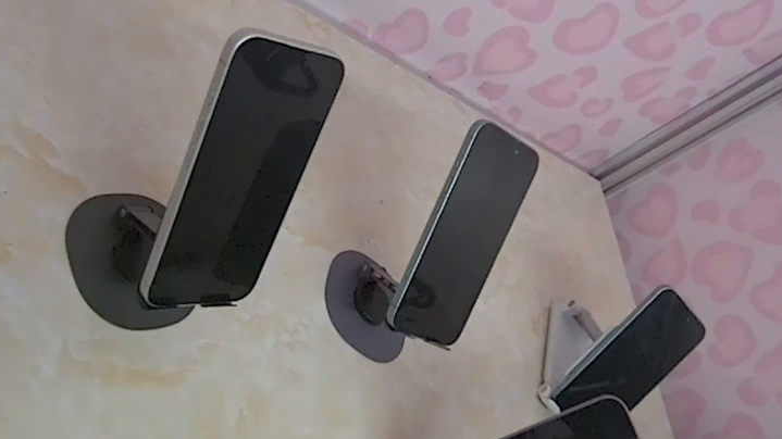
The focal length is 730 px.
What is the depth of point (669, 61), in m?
0.853
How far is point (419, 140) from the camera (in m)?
0.715
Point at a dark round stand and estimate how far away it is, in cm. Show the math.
Pixel: (369, 339)
Endpoints: (342, 253), (377, 362)
Size in the image = sqrt((377 - 342)**2 + (362 - 253)**2) = 114 px
Real size ~ 8.4 cm
Distance = focal length * real size / size in the image = 730 * 8.4 / 114 = 53.8 cm
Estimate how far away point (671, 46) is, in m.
0.834
